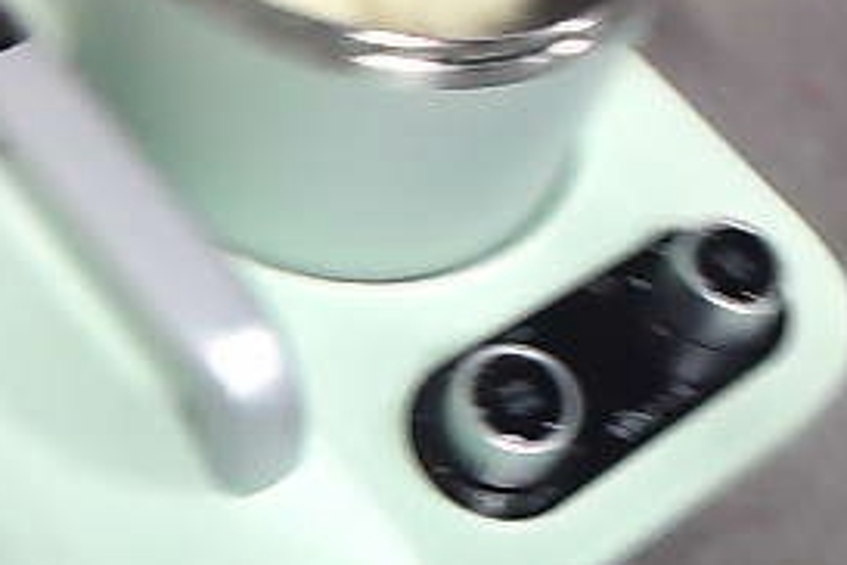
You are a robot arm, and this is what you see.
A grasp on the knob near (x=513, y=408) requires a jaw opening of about 4 centimeters.
